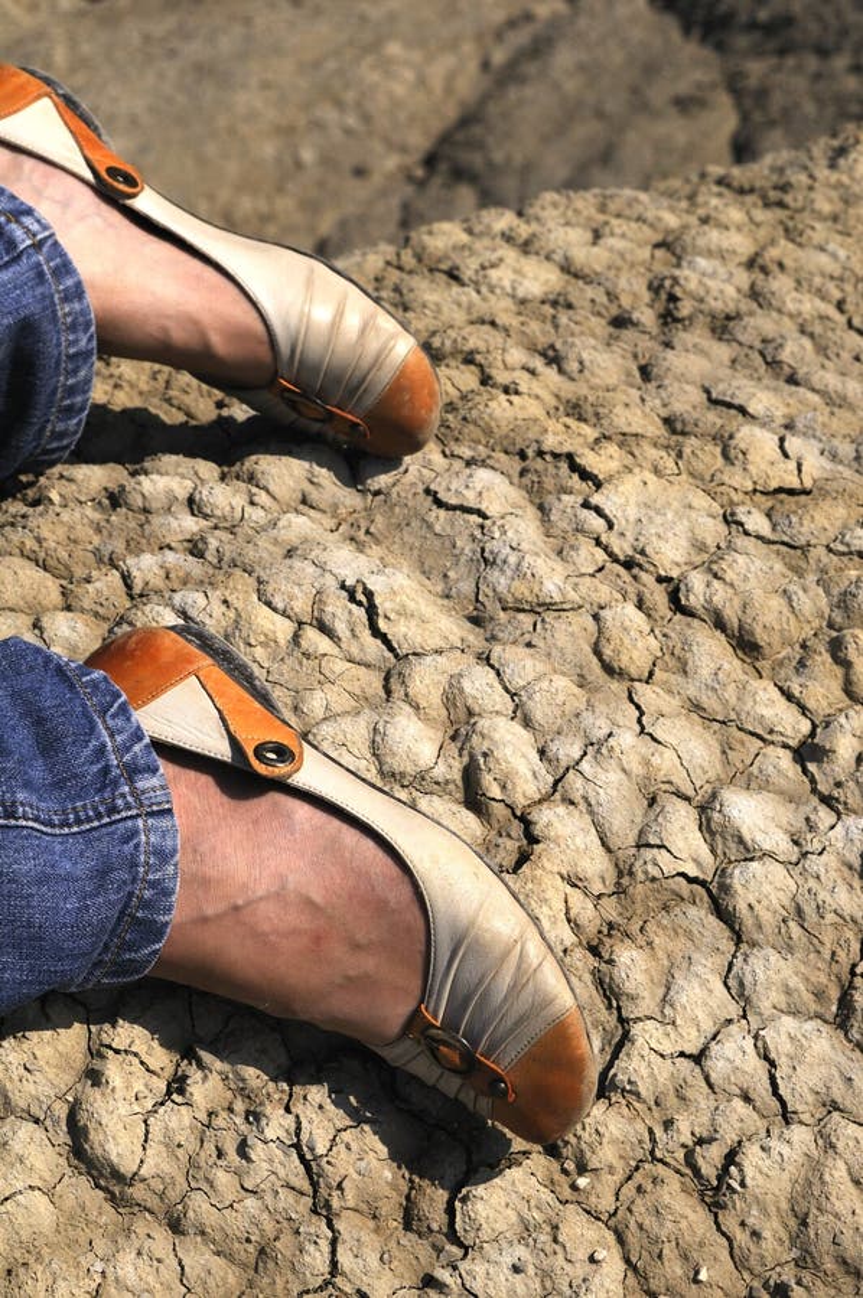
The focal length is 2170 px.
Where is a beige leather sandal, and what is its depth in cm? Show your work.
Location: (466, 903)
Endpoints: (155, 630), (588, 1106)
Apparent size = √((588 − 155)² + (1106 − 630)²) = 643 px
Real size ≈ 25.0 cm
Depth = focal length × real size ÷ apparent size = 2170 × 25.0 ÷ 643 = 84.4 cm
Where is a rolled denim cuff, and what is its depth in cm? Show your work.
Location: (132, 844)
Endpoints: (103, 674), (137, 977)
Apparent size = √((137 − 103)² + (977 − 674)²) = 305 px
Real size ≈ 11.4 cm
Depth = focal length × real size ÷ apparent size = 2170 × 11.4 ÷ 305 = 81.1 cm
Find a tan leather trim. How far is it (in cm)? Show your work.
Location: (182, 661)
Endpoints: (110, 641), (300, 756)
Apparent size = √((300 − 110)² + (756 − 641)²) = 222 px
Real size ≈ 8.8 cm
Depth = focal length × real size ÷ apparent size = 2170 × 8.8 ÷ 222 = 86.0 cm
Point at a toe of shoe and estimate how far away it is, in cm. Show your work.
Location: (552, 1083)
Endpoints: (524, 1138), (580, 1014)
Apparent size = √((580 − 524)² + (1138 − 1014)²) = 136 px
Real size ≈ 5.2 cm
Depth = focal length × real size ÷ apparent size = 2170 × 5.2 ÷ 136 = 83.0 cm
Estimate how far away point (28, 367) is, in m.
0.918
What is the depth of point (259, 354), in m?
0.997
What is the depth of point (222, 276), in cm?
98.4
